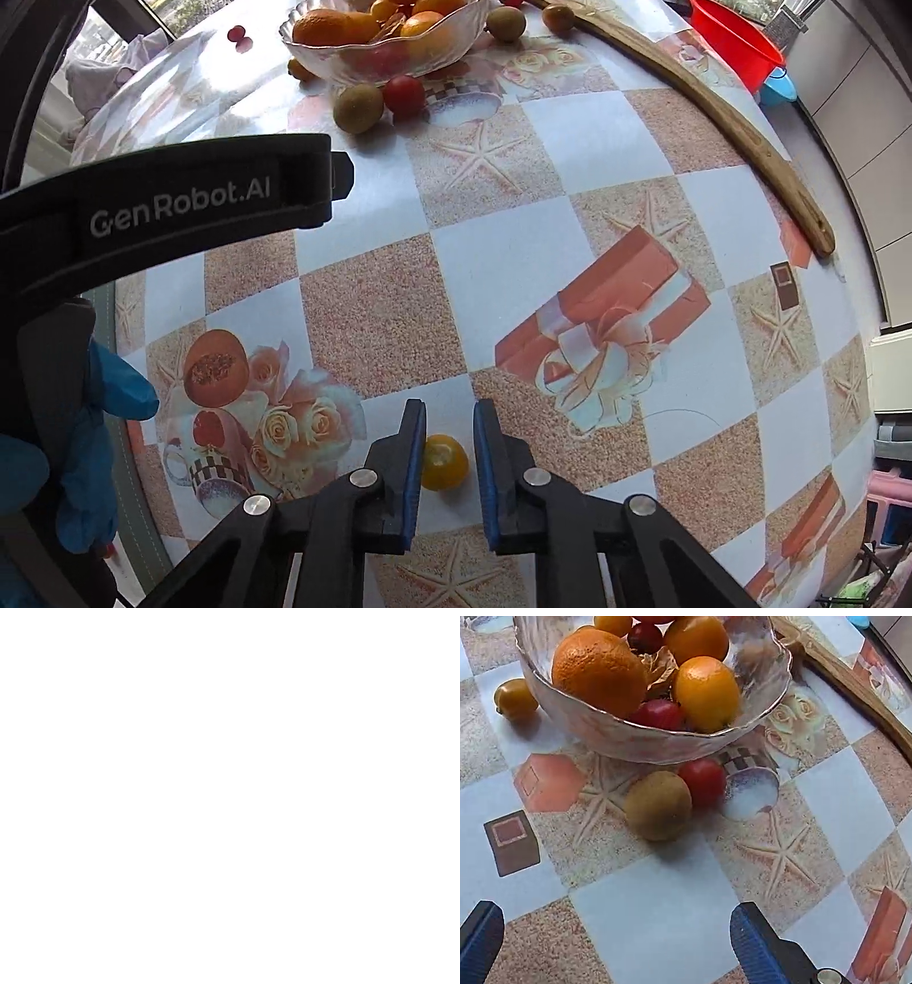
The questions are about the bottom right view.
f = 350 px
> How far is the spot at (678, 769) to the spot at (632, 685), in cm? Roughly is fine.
Around 5 centimeters
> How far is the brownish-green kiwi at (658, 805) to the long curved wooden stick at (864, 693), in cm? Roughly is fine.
Around 19 centimeters
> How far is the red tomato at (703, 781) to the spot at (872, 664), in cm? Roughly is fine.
Around 23 centimeters
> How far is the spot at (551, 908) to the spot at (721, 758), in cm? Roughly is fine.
Around 11 centimeters
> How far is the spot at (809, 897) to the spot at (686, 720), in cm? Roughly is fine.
Around 11 centimeters
